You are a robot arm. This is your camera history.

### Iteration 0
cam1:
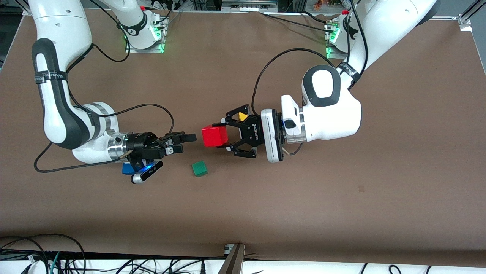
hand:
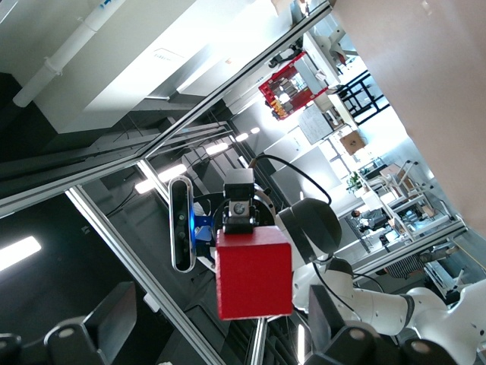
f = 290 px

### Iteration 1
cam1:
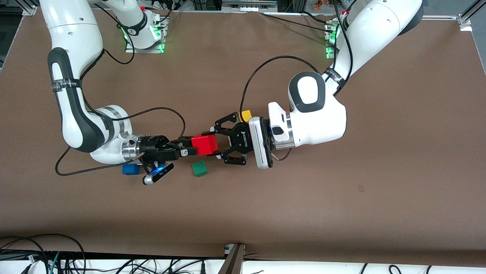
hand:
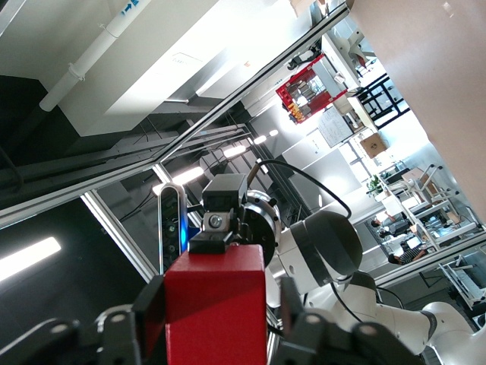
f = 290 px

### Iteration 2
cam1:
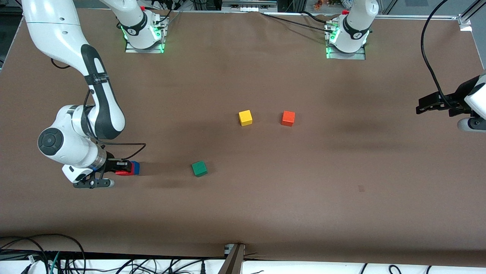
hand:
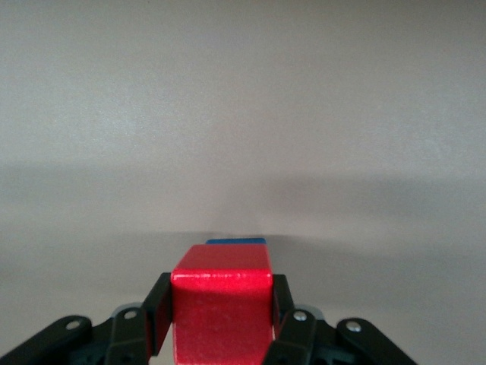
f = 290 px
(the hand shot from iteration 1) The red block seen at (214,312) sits 14 centimeters from the camera.
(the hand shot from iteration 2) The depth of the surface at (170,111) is 23 centimeters.
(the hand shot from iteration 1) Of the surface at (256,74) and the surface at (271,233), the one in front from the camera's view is the surface at (271,233).
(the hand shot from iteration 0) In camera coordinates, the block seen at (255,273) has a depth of 17 centimeters.
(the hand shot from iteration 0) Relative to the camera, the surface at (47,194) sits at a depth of 96 centimeters.
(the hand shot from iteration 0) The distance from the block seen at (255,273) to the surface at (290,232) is 31 centimeters.
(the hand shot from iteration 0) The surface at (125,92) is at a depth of 311 centimeters.
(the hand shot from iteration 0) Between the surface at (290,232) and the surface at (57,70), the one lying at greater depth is the surface at (57,70).
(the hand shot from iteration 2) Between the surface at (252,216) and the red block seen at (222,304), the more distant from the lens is the surface at (252,216).
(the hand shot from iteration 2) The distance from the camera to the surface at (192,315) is 14 centimeters.
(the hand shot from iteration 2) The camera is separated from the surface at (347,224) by 23 centimeters.
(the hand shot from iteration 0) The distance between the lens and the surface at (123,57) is 265 centimeters.
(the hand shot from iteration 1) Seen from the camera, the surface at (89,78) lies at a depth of 286 centimeters.
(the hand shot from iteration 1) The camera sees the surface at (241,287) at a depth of 14 centimeters.
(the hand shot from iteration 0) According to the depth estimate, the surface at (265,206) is 34 centimeters from the camera.
